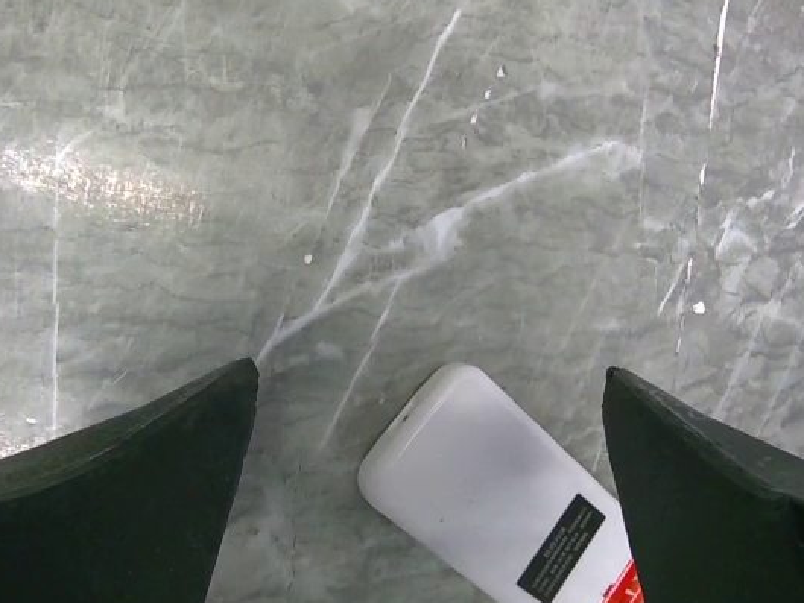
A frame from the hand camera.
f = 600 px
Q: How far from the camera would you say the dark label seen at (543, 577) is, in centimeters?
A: 20.1 centimeters
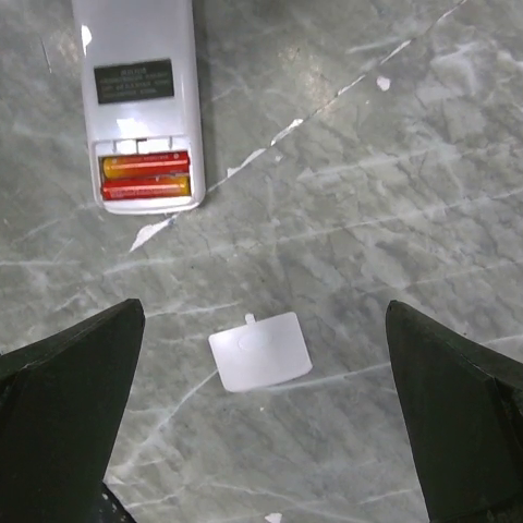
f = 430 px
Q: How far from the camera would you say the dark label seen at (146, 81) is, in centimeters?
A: 19.4 centimeters
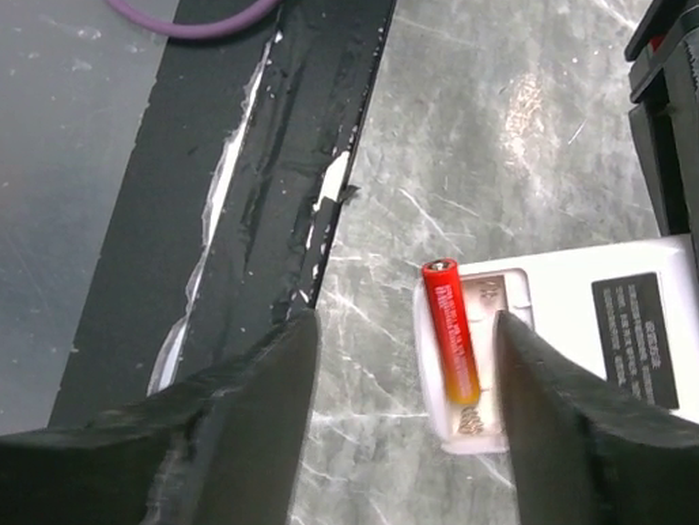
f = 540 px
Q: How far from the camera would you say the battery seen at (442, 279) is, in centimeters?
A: 14.3 centimeters
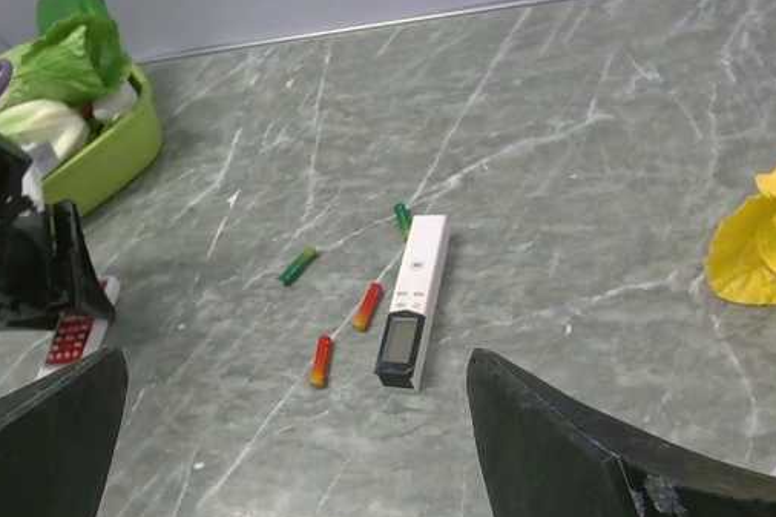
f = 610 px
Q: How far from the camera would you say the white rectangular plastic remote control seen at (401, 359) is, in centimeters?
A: 42.9 centimeters
